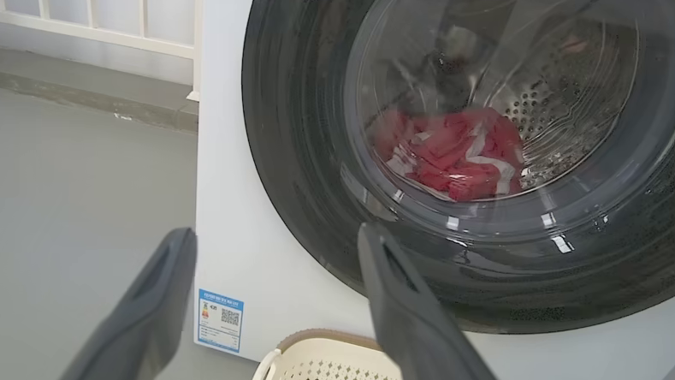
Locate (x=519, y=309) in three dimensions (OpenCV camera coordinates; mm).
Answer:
(173, 114, 423)

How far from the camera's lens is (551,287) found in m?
0.414

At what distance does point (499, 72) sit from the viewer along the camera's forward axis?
0.438m

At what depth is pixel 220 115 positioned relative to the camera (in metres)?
0.413

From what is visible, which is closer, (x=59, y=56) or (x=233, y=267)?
(x=233, y=267)

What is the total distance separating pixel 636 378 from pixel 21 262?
92.6 centimetres

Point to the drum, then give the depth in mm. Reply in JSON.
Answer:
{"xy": [586, 97], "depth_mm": 415}

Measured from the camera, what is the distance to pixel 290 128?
0.386 m

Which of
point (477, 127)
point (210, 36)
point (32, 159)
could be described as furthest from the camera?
point (32, 159)

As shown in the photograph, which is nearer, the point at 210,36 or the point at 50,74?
the point at 210,36

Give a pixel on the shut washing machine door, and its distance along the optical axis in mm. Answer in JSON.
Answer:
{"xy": [299, 121], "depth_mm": 387}

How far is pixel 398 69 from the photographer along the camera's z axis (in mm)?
431

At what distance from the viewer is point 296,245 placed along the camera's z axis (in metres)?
0.480

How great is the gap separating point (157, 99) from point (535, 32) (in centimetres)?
97.8

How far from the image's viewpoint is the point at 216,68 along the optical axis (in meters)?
0.388

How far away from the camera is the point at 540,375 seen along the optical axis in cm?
52.1

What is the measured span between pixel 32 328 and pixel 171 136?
2.195 feet

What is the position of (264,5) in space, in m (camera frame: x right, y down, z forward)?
(-0.058, -0.149, 0.323)

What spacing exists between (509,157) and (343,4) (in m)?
0.266

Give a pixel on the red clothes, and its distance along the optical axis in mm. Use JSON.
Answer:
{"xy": [453, 151], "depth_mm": 513}
